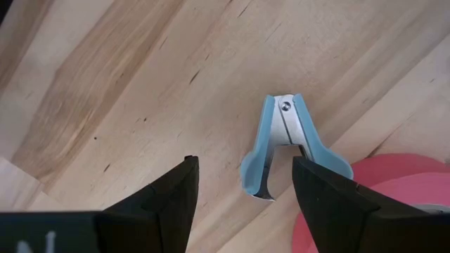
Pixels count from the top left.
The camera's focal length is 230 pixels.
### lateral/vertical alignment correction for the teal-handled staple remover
19 millimetres right and 18 millimetres up to line up with the teal-handled staple remover.

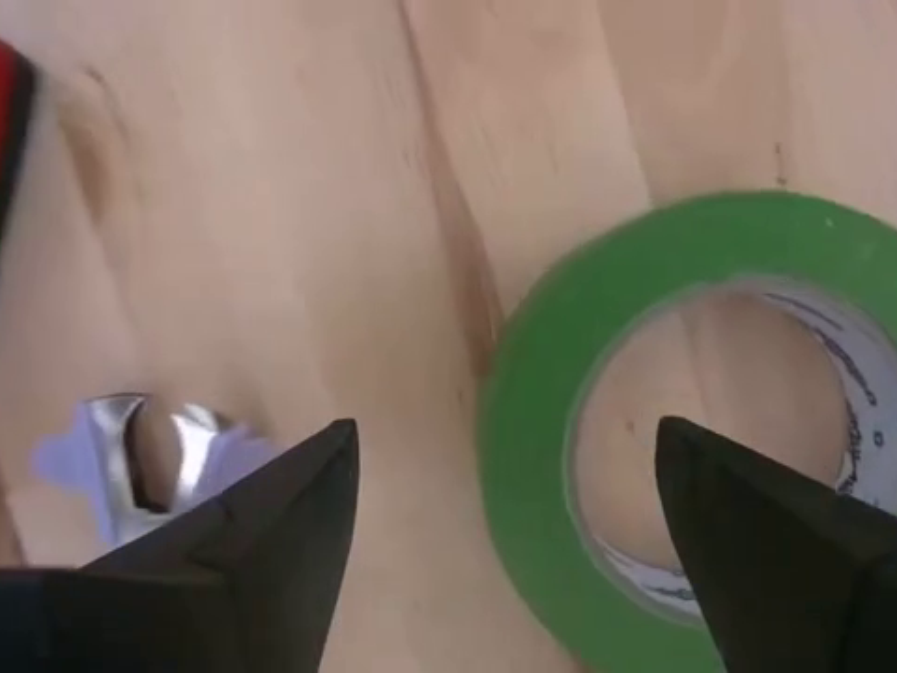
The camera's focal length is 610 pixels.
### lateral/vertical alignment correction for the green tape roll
60 millimetres right and 28 millimetres up to line up with the green tape roll.

